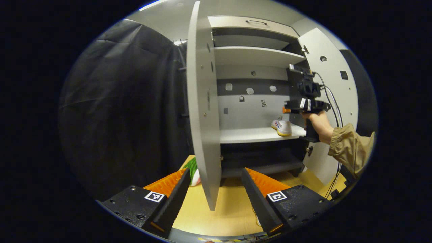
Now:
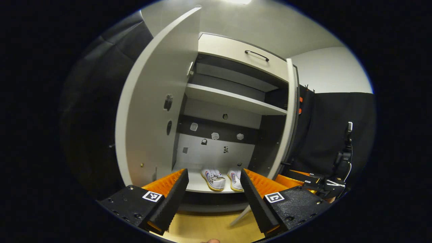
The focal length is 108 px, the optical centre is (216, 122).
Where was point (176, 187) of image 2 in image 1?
on the gripper
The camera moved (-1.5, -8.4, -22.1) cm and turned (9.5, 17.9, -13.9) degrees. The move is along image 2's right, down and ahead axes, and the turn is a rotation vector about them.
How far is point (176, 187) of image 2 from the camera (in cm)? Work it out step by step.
Match in image 1: it moves with the camera, so can't triangulate
Depth by eye: about 8.9 cm
